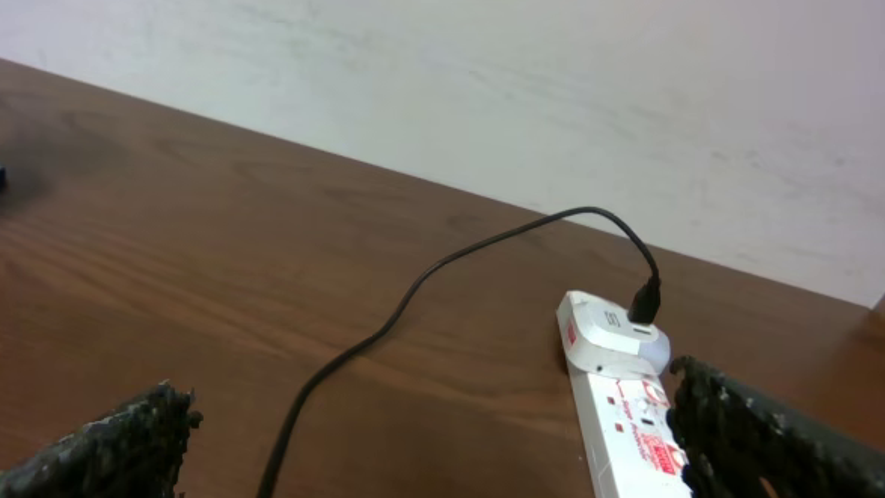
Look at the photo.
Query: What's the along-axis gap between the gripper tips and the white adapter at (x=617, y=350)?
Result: 19.8 centimetres.
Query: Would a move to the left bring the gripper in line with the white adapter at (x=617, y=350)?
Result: No.
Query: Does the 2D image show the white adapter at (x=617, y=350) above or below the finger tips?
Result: Above.
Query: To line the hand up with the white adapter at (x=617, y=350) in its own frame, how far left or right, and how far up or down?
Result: Right 13.4 centimetres, then down 13.1 centimetres.
